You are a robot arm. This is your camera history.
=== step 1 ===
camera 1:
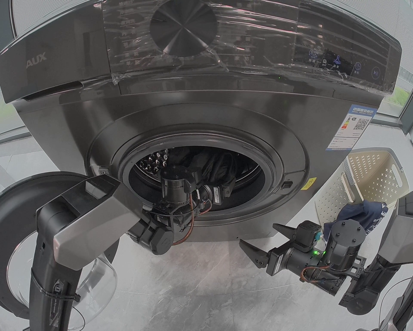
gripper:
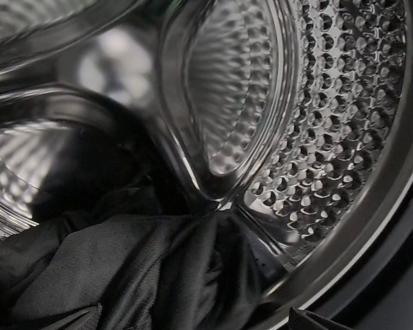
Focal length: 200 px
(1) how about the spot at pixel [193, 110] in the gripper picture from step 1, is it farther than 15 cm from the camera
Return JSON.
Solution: {"estimate": true}
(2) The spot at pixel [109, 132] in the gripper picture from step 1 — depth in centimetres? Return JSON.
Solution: {"estimate_cm": 21.8}
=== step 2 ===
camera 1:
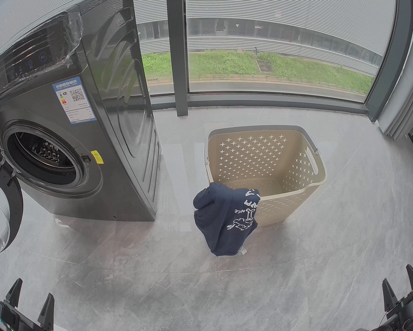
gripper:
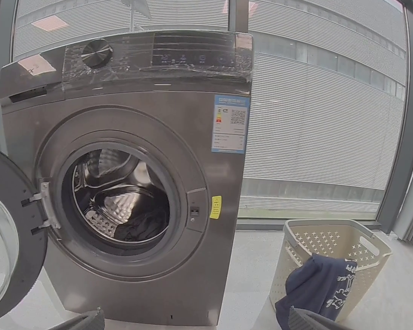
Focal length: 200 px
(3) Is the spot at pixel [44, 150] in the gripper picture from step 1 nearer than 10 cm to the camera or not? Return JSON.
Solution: {"estimate": false}
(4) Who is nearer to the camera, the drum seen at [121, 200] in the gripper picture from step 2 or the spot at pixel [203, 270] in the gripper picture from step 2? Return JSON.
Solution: {"estimate": "spot at pixel [203, 270] in the gripper picture from step 2"}
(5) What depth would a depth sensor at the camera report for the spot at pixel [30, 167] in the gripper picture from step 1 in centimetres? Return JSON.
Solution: {"estimate_cm": 18.5}
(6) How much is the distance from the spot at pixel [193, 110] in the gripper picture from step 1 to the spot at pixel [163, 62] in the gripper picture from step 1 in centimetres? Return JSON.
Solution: {"estimate_cm": 6.5}
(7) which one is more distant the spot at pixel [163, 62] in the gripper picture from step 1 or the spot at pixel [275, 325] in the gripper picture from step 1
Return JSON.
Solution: {"estimate": "spot at pixel [163, 62] in the gripper picture from step 1"}
